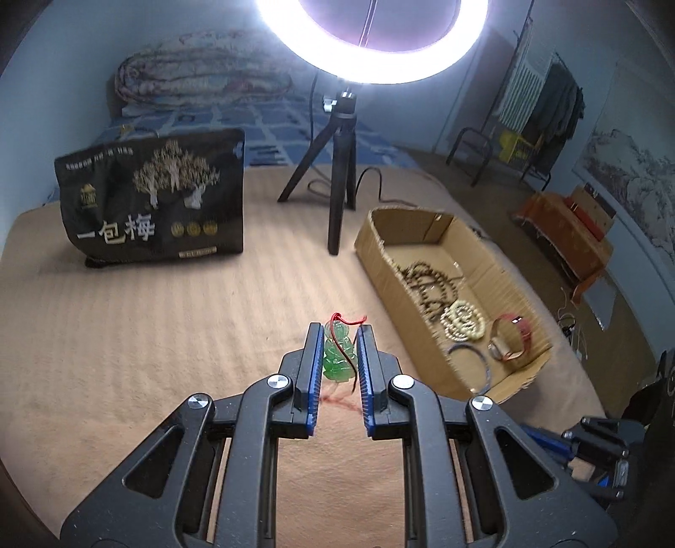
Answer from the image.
How far away does the spot at pixel (371, 89) sit from the point where this was shot in cm? 140.5 centimetres
The spot at pixel (238, 154) is further than the spot at pixel (449, 419) by how much in cm? 16.3 centimetres
Please report the distance between the lens and the spot at pixel (385, 126). Answer in cm. 166.4 centimetres
What's the z-distance of the spot at pixel (157, 105) from the camera in cm? 63.1 centimetres
For this image, determine the depth of the spot at pixel (185, 381). Answer in cm. 18.3 centimetres
